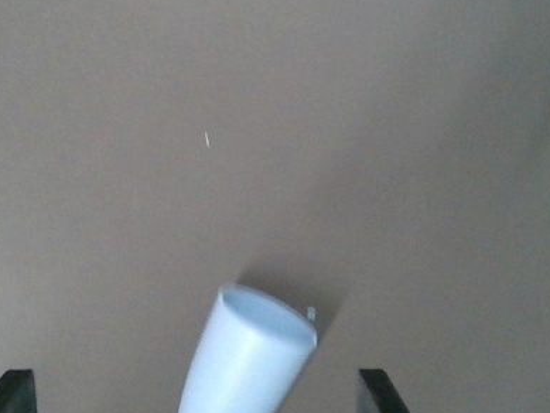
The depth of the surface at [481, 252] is 46cm.
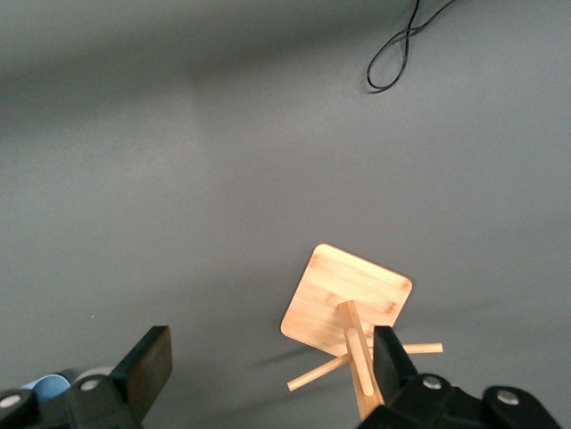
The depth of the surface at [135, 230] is 55cm.
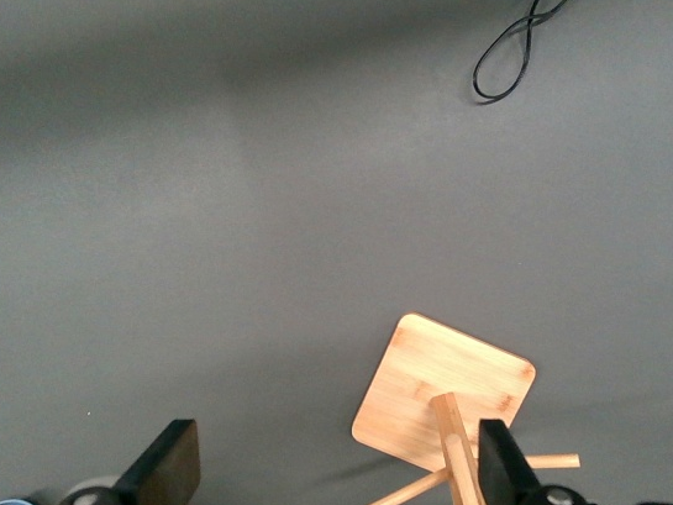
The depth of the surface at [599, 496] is 53cm.
